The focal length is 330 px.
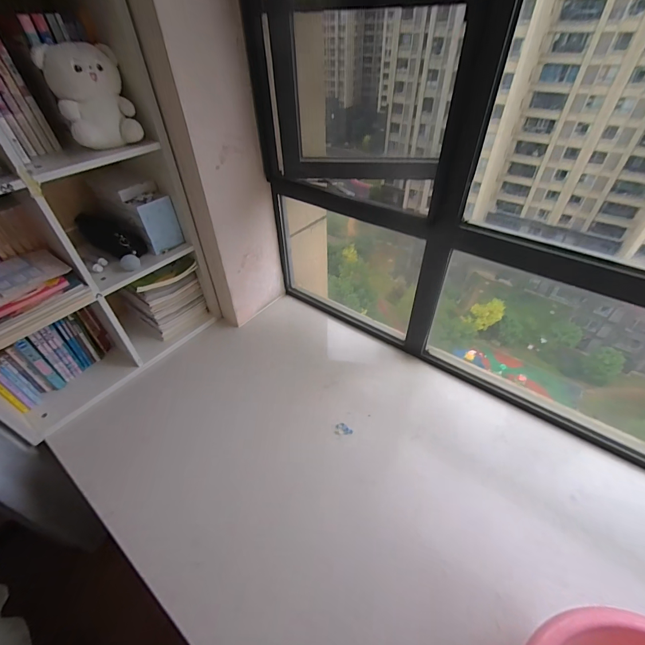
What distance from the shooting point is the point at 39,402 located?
931 mm

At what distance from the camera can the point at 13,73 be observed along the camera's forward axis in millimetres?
715

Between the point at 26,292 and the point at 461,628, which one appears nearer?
the point at 461,628

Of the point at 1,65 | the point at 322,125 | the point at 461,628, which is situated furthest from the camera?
the point at 322,125

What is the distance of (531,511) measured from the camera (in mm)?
738

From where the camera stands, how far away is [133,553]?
681 millimetres

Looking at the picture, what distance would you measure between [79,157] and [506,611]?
1392 mm

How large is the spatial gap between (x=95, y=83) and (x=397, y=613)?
1305mm

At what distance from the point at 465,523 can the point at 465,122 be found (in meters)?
0.846

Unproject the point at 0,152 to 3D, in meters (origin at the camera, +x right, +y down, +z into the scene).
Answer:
(-0.631, -0.334, 0.639)

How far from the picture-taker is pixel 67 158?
32.61 inches

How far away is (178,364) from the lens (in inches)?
43.42

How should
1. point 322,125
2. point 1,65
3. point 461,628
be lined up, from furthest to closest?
point 322,125 > point 1,65 > point 461,628

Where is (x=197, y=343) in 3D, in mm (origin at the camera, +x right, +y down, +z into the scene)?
(-438, 76, 1145)

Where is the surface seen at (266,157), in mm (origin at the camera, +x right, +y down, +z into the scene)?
(-170, -502, 988)

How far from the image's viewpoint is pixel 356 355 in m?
1.163

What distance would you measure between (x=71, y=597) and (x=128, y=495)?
56.7cm

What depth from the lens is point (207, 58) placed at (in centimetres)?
75.7

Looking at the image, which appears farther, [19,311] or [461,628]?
[19,311]

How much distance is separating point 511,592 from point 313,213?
1250 mm

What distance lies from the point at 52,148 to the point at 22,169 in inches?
7.52

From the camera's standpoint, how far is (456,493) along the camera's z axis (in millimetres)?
769
